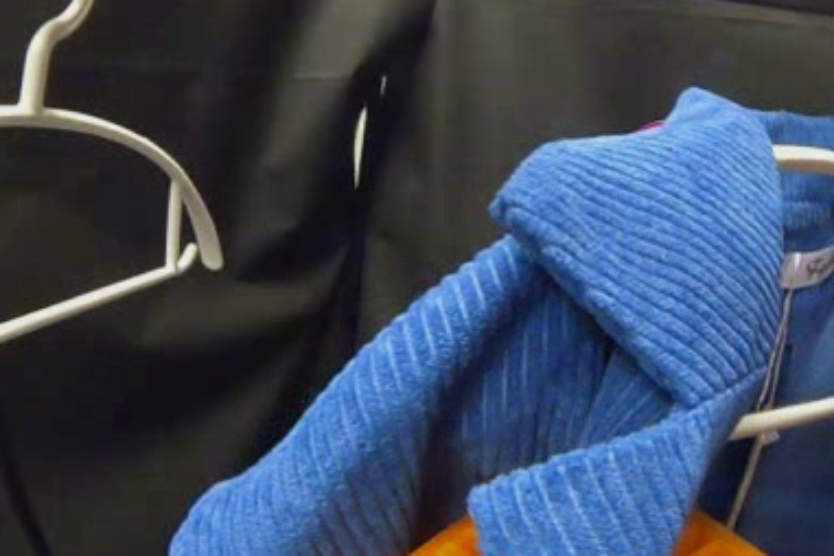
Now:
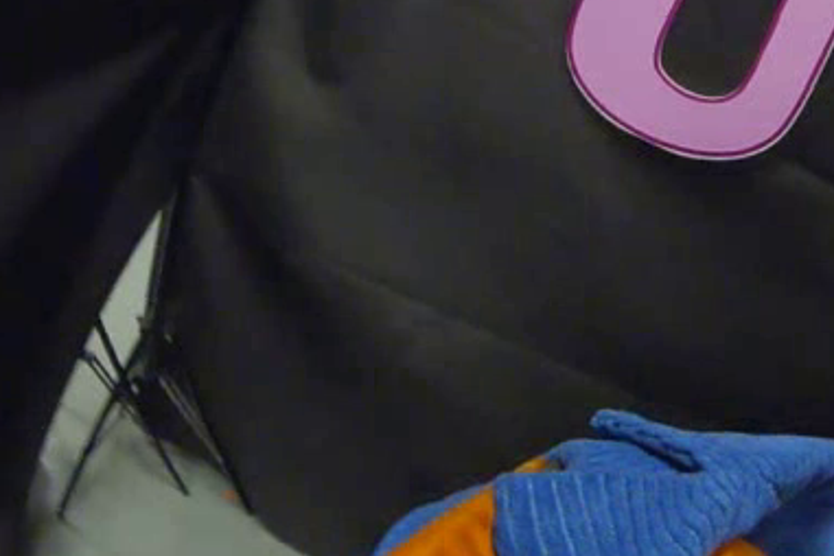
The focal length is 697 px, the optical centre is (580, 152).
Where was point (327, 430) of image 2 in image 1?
out of view
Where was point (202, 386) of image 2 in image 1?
out of view
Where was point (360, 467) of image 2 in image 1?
out of view
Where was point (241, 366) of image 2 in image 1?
out of view
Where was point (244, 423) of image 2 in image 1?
out of view
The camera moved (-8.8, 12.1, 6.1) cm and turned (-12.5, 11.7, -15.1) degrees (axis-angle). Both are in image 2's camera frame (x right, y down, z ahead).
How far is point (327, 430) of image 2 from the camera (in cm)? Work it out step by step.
Match in image 1: out of view, so can't triangulate
Depth ≈ 83.0 cm
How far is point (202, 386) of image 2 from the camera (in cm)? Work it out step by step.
Match in image 1: out of view, so can't triangulate
Depth ≈ 85.6 cm
